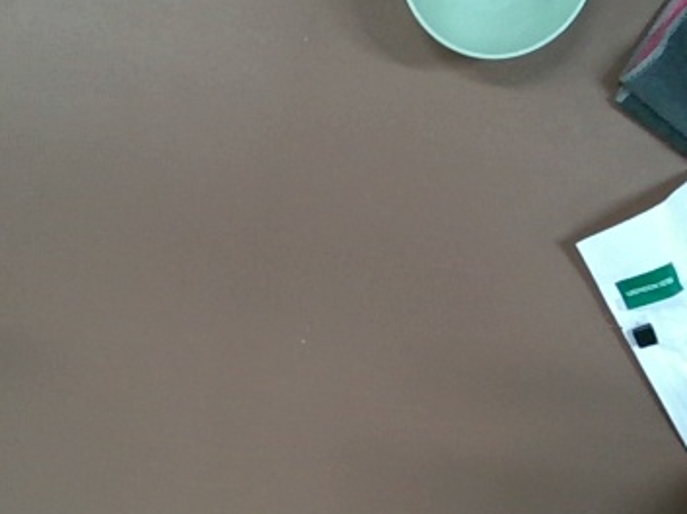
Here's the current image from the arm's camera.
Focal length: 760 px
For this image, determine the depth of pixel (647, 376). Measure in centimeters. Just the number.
56.5
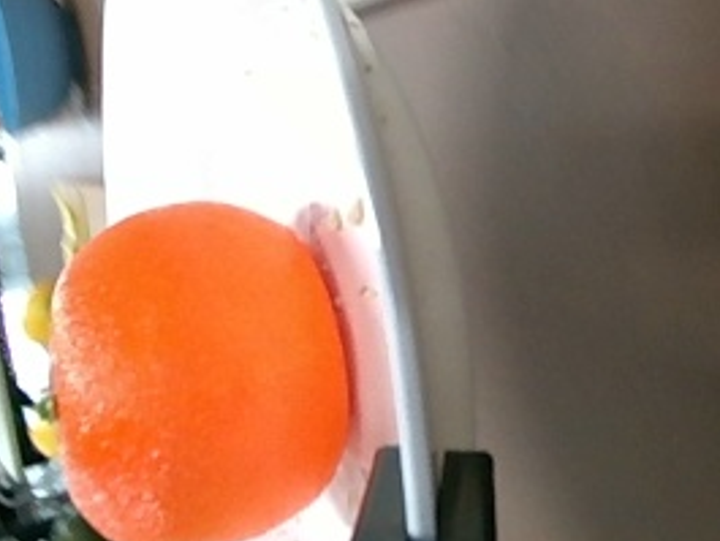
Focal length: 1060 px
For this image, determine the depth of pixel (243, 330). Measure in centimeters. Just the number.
21.9
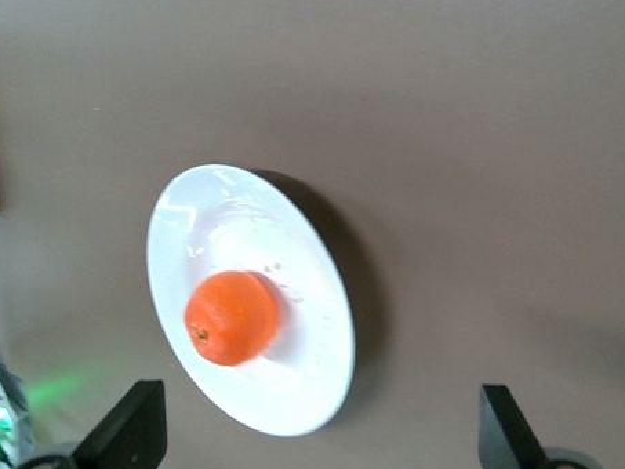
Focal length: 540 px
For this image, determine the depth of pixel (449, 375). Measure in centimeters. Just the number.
36.6
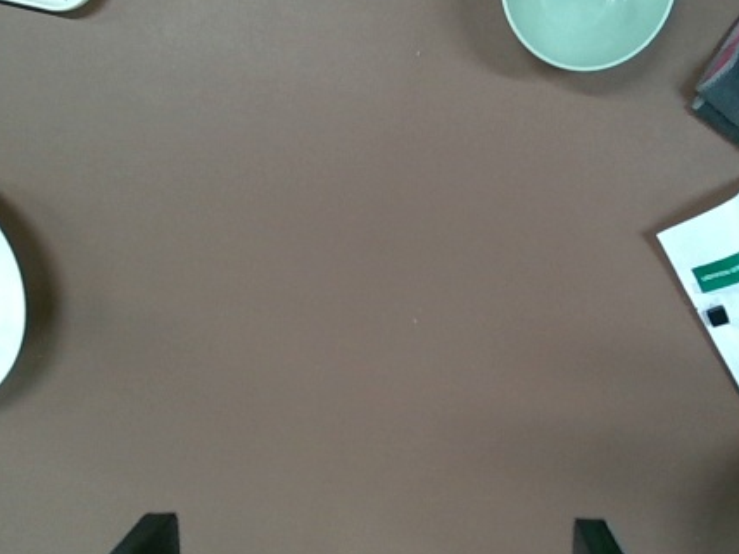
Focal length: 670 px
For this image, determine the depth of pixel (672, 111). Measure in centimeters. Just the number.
50.7
